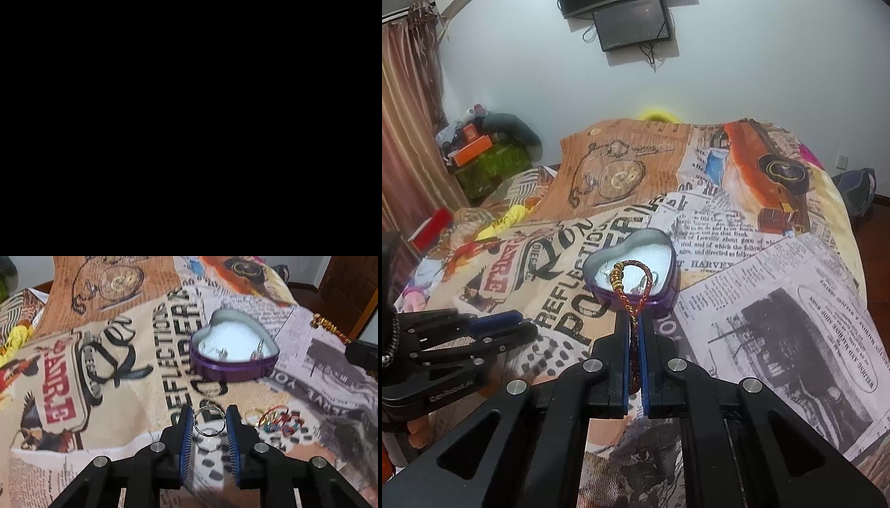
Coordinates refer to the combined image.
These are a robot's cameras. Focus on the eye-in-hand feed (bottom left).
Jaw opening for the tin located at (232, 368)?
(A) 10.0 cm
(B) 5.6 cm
A
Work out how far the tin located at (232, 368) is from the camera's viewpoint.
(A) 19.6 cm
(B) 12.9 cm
A
